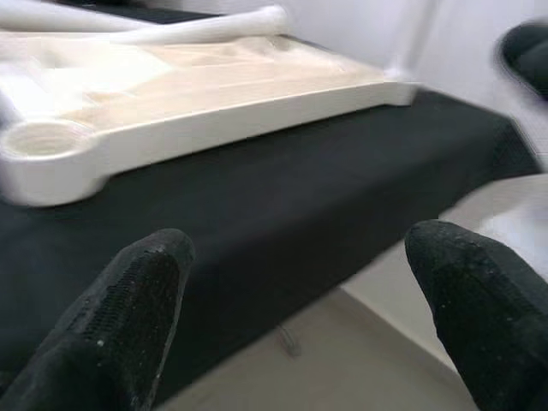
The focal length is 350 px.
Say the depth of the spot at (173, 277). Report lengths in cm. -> 8.5 centimetres
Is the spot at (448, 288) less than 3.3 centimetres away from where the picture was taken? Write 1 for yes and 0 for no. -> 0
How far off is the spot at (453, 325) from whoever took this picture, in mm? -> 77 millimetres
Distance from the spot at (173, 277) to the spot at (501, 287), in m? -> 0.070 metres
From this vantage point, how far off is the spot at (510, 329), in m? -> 0.061 metres
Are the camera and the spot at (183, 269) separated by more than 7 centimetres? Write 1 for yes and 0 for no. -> 1
